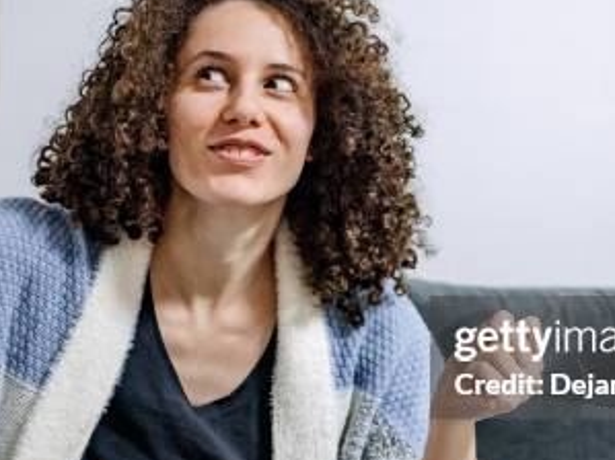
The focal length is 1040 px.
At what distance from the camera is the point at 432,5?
1463 mm

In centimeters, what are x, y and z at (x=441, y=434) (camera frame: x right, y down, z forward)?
(12, 19, 95)

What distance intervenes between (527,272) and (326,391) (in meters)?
0.62

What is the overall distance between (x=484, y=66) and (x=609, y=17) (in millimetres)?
201

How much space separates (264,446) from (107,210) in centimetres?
28

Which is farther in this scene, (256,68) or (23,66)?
(23,66)

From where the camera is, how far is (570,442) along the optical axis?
1.34 metres

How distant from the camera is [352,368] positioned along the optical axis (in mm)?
1036

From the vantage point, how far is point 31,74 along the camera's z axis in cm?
141

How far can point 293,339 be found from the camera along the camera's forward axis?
102 centimetres

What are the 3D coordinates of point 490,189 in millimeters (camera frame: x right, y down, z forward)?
(266, -58, 1512)

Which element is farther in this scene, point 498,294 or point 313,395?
point 498,294

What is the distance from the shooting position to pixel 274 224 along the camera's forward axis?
1057mm

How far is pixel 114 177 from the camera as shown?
100cm

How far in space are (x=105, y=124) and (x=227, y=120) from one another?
0.46 ft

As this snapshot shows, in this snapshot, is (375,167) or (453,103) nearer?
(375,167)

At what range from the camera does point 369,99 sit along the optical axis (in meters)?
1.05

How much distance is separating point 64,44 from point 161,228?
0.47 m

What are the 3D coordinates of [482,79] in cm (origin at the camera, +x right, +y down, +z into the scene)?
(25, -22, 149)

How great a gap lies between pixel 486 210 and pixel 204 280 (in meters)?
0.60

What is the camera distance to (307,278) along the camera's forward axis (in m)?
1.05
